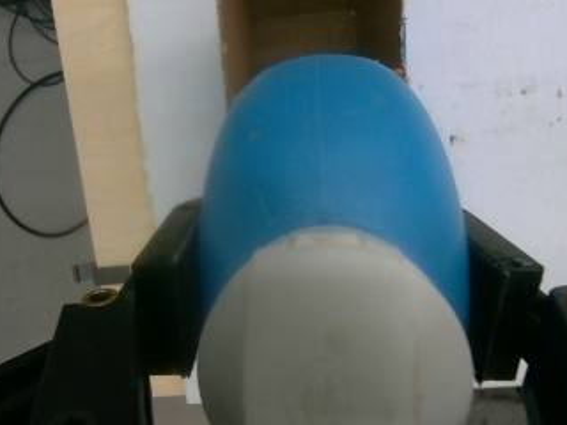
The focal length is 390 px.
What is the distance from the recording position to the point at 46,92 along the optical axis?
1.06 m

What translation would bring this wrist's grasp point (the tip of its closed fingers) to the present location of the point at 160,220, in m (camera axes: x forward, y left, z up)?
(0.295, 0.140, -0.001)

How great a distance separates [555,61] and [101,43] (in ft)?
1.45

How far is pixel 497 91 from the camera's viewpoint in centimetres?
35.8

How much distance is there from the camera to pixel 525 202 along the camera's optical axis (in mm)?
370

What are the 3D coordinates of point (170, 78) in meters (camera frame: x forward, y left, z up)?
(0.388, 0.114, 0.136)

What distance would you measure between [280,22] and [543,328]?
35.4cm

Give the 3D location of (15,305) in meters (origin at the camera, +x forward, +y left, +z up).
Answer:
(1.165, 0.827, -0.287)

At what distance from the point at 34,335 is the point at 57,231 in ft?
1.15

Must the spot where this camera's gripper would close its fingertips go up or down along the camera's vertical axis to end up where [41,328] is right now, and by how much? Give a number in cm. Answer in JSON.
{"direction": "down", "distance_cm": 35.1}

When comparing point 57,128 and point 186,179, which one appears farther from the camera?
point 57,128

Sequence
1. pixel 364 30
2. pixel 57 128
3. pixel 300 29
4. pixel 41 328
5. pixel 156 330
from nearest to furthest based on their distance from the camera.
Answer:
pixel 156 330 < pixel 364 30 < pixel 300 29 < pixel 57 128 < pixel 41 328

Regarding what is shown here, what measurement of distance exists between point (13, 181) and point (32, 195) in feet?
0.23

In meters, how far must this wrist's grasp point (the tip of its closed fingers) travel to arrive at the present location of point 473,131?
0.32

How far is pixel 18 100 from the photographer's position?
107.0 centimetres

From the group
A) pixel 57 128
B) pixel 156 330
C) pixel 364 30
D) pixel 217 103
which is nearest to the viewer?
pixel 156 330

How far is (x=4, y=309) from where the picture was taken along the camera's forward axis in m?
1.17

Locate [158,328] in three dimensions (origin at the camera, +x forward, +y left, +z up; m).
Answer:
(0.073, 0.024, -0.022)

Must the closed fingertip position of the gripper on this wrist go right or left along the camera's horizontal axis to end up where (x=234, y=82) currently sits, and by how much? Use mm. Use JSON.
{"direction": "left", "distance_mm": 37}

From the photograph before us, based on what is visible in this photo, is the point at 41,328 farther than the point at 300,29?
Yes

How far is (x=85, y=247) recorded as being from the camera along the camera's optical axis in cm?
111.8

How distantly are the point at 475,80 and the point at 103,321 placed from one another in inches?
15.29

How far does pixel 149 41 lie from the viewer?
0.39 metres

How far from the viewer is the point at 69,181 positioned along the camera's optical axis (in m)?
1.09

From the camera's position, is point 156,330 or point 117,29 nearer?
point 156,330

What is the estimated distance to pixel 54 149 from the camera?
1082 millimetres
